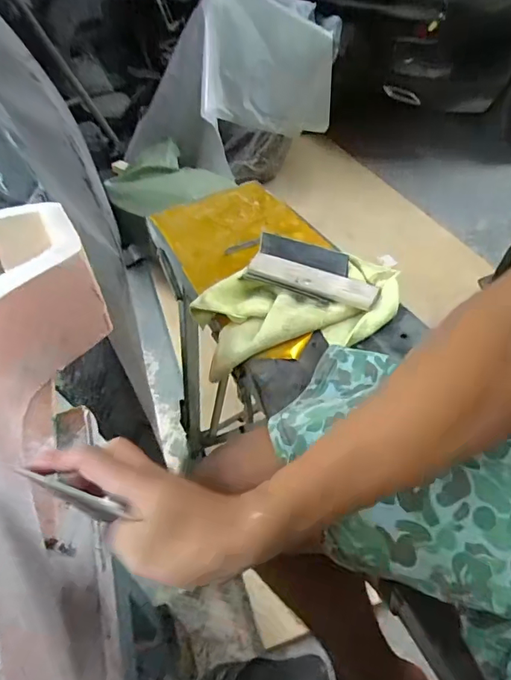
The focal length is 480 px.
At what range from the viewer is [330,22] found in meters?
2.03

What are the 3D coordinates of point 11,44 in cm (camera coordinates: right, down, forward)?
(-75.0, -90.7, 146.2)

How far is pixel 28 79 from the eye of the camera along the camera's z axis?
148.9 cm

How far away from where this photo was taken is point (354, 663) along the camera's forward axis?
642 mm

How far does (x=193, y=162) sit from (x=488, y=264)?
1.51 metres

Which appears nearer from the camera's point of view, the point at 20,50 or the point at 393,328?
the point at 393,328

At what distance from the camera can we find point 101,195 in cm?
169.9

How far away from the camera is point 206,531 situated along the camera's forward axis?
0.29 m

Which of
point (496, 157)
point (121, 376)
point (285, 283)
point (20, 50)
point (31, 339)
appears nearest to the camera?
point (31, 339)

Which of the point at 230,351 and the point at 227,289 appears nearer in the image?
the point at 230,351

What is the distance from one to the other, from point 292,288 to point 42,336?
343mm

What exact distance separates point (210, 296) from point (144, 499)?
1.380 ft

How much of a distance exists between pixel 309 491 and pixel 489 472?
0.16 metres

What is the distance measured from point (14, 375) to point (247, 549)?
353 millimetres

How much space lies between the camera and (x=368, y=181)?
2245mm

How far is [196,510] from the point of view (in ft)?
0.99

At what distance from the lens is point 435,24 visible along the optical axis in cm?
188.4

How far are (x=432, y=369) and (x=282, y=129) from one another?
2.18 m

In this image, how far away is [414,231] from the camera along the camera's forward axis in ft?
6.46

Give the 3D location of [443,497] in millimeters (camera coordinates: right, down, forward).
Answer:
(147, 124, 373)

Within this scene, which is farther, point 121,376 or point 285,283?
point 121,376

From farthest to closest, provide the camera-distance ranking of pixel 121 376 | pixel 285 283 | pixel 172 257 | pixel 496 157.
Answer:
pixel 496 157, pixel 121 376, pixel 172 257, pixel 285 283

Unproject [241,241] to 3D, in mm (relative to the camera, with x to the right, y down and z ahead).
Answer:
(-25, -177, 856)
